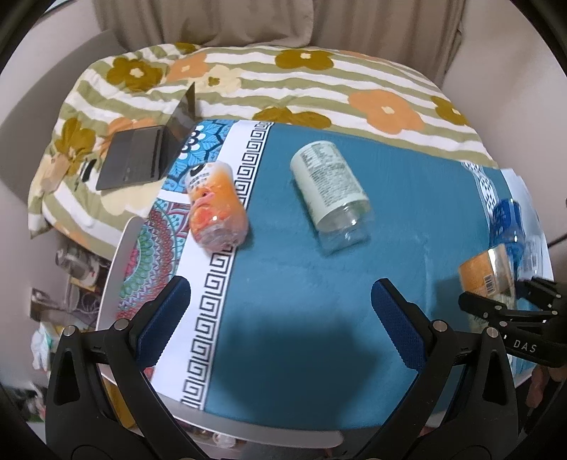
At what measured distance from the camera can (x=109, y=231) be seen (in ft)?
1.612

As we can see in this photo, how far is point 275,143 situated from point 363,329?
0.272 meters

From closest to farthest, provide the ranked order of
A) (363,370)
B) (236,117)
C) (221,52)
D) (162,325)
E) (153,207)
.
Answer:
(162,325), (363,370), (153,207), (236,117), (221,52)

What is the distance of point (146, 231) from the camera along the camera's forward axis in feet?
0.774

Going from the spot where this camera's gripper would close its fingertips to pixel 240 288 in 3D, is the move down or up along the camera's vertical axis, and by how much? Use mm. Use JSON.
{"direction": "down", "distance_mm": 39}

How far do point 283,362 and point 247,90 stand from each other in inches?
32.54

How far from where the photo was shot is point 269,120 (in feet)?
2.025

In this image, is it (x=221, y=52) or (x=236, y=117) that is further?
(x=221, y=52)

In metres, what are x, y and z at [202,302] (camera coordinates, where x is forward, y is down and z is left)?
(0.210, 0.091, 0.085)

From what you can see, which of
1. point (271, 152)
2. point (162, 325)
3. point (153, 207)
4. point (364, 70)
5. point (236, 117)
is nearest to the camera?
point (162, 325)

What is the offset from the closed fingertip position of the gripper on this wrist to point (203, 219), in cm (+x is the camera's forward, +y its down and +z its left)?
(6.2, -3.3, 7.2)

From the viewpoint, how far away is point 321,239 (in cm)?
24.1

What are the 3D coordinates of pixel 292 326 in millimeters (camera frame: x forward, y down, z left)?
(201, 110, -10)

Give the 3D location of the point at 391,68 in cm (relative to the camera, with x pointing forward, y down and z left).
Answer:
(81.2, -75.3, -55.4)

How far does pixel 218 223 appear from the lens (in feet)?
0.624

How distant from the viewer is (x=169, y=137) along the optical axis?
62.9 cm

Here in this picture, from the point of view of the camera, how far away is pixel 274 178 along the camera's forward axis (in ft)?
0.927

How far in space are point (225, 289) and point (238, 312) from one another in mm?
29

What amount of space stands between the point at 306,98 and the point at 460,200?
1.932 ft

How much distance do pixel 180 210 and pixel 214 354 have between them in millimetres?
179

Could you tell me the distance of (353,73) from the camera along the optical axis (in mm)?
755

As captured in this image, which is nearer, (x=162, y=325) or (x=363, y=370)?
(x=162, y=325)

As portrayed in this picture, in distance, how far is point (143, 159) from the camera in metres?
0.554

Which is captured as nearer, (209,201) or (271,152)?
(209,201)

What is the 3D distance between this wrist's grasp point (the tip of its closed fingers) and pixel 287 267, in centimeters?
10.1

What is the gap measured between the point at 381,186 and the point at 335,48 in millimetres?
1221

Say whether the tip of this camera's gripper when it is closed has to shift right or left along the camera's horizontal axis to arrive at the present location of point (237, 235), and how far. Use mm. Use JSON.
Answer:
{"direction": "left", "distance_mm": 43}
